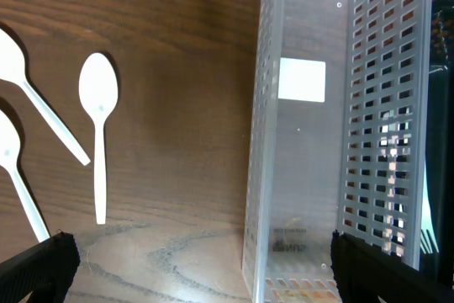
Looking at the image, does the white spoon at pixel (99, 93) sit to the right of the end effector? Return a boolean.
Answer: false
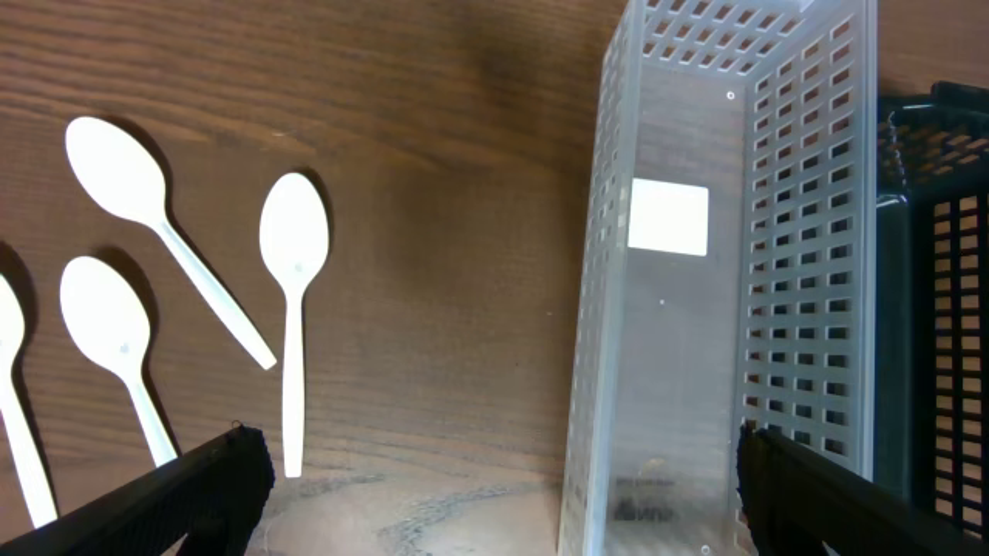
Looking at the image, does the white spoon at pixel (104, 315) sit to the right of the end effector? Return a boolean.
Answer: false
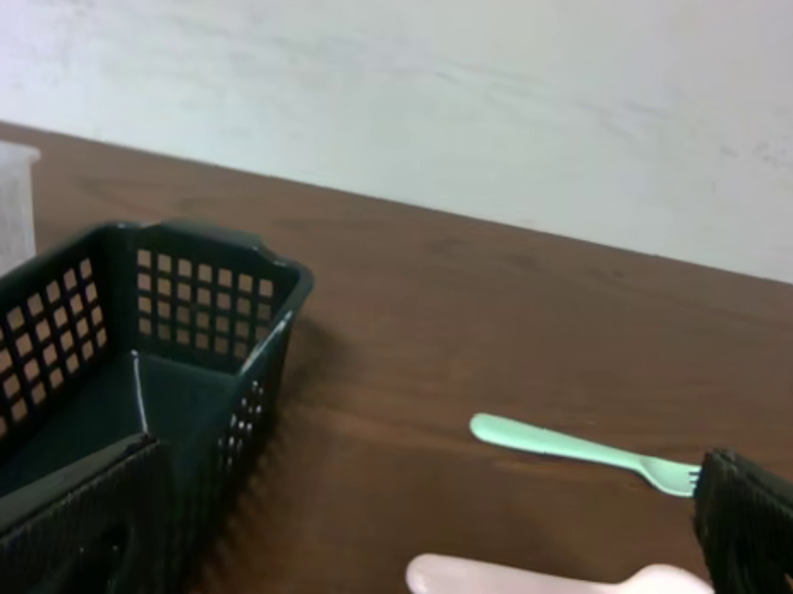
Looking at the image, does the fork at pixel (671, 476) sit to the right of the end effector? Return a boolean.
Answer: true
